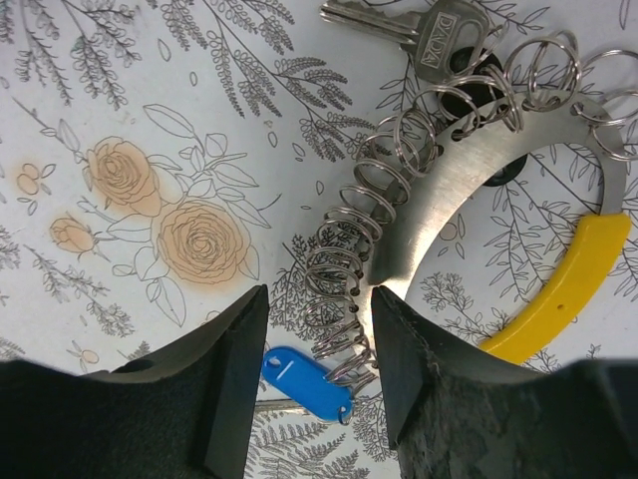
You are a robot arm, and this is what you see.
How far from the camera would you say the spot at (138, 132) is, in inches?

5.8 in

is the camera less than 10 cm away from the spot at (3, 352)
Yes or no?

no

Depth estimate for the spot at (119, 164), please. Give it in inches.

6.0 in

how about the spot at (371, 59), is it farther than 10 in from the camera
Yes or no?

no

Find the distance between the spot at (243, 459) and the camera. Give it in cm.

10.2 cm

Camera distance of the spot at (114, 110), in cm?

14.4 cm

